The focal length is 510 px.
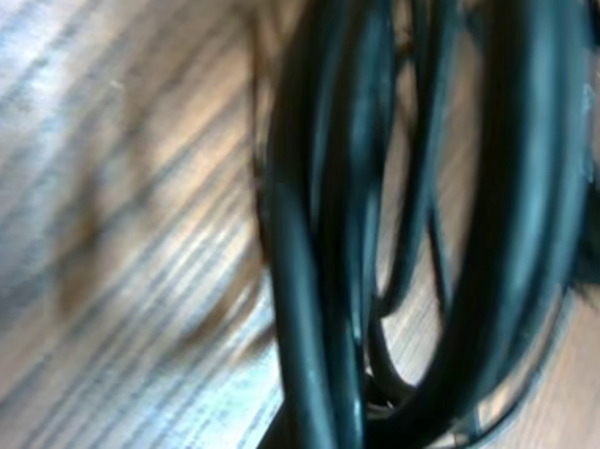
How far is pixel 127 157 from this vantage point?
121 millimetres

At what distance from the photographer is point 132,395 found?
0.13 metres

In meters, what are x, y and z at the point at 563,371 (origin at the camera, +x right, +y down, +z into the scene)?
(0.135, 0.075, 0.249)

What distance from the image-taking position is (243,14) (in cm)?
13.4

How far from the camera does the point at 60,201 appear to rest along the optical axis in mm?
114

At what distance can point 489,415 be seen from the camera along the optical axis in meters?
0.21

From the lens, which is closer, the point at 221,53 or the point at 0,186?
the point at 0,186

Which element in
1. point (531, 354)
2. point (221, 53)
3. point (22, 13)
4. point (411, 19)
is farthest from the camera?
point (531, 354)

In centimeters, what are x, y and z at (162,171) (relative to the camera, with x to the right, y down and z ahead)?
(-3.3, -1.3, 12.6)

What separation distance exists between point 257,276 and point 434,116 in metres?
0.09

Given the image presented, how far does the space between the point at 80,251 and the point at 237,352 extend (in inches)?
1.94

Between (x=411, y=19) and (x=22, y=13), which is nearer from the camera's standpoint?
(x=22, y=13)

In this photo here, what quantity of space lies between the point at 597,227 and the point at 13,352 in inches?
4.74

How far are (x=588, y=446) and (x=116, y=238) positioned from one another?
11.16 inches

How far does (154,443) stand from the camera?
5.15 inches

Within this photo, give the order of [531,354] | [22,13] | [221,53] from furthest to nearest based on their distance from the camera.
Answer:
[531,354] → [221,53] → [22,13]

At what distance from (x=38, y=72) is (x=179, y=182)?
37 mm

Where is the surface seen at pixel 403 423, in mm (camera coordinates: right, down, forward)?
(14, 27, 70)

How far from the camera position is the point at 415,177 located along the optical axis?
0.17 m

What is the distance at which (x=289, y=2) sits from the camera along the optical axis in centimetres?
14.1

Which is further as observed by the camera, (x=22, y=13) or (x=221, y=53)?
(x=221, y=53)

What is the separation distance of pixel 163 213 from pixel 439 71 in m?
0.11

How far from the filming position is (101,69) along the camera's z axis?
116 millimetres
